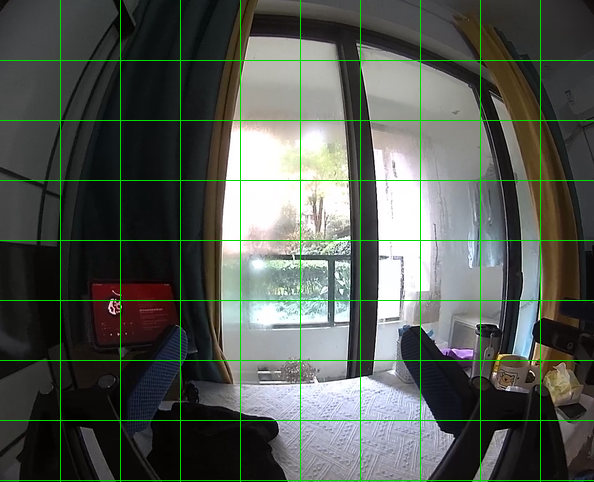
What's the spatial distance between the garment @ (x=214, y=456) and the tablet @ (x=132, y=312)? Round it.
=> 0.39 m
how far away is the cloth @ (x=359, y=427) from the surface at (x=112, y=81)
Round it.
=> 1.08 m
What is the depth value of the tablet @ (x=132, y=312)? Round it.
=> 0.50 m
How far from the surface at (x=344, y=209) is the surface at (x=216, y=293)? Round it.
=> 0.47 m
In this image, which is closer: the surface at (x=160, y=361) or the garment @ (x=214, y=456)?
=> the surface at (x=160, y=361)
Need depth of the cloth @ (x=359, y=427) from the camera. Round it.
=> 0.41 m
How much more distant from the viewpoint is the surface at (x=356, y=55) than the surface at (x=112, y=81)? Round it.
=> 0.36 m
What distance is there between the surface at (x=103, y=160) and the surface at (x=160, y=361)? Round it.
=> 0.68 m
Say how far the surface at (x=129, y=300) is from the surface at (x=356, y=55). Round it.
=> 1.18 m
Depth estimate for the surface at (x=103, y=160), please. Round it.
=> 0.50 m
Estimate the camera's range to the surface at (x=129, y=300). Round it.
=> 0.51 m
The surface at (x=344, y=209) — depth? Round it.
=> 0.80 m
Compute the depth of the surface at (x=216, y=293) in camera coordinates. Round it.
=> 0.59 m
